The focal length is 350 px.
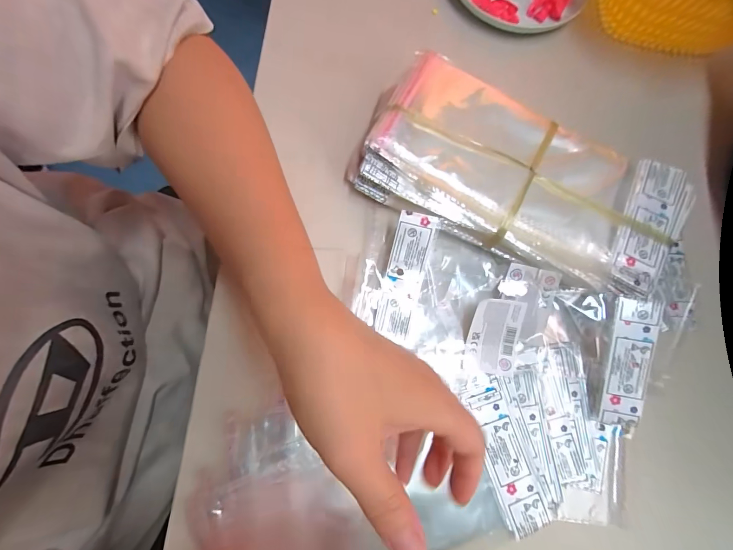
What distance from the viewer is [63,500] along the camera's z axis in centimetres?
26.2

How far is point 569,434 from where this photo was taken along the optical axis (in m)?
0.274

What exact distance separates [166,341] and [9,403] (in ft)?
0.457

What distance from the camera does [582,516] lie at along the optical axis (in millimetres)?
265

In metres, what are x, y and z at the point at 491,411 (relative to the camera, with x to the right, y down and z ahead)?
(0.095, 0.104, 0.269)

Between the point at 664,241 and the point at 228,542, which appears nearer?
the point at 228,542

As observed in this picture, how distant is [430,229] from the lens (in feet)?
0.902

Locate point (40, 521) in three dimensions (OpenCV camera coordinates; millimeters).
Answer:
(-237, 179, 255)

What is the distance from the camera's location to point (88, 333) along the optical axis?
0.229 meters

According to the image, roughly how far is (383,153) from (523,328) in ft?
0.575

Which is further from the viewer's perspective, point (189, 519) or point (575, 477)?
point (575, 477)

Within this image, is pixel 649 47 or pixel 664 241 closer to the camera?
pixel 664 241

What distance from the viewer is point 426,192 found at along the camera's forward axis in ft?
0.911

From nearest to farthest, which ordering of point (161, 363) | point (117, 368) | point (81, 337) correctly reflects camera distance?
1. point (81, 337)
2. point (117, 368)
3. point (161, 363)

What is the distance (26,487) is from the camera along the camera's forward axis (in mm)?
239

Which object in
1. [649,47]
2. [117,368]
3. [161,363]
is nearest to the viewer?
[117,368]

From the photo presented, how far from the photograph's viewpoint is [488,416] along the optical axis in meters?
0.268

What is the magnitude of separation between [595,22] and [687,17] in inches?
2.87

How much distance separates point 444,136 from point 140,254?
30.0 centimetres

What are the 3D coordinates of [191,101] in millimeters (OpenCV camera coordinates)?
(-107, -106, 214)

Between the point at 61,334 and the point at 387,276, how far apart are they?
0.215 m

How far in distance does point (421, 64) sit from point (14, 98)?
0.849 feet

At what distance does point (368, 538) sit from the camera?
249 mm
